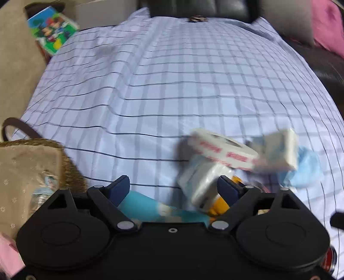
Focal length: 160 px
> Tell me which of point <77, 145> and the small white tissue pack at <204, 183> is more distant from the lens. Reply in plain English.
Probably point <77, 145>.
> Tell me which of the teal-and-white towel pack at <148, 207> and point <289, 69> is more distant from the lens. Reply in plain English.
Probably point <289, 69>.
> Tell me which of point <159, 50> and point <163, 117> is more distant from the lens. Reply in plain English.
Probably point <159, 50>.
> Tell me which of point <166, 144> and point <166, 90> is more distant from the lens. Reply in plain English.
Probably point <166, 90>.
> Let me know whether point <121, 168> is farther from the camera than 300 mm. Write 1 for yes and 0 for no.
0
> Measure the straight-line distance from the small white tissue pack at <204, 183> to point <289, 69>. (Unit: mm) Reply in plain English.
414 mm
